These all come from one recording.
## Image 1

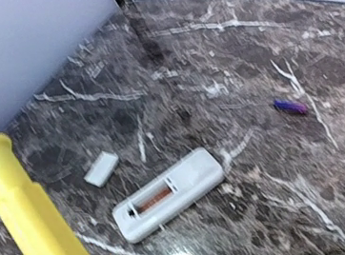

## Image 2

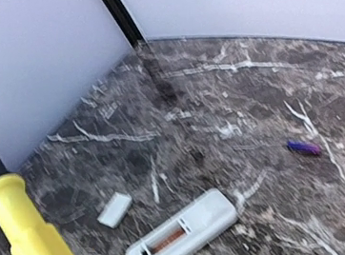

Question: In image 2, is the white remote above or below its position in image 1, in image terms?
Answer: below

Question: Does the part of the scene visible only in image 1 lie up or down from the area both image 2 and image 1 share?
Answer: down

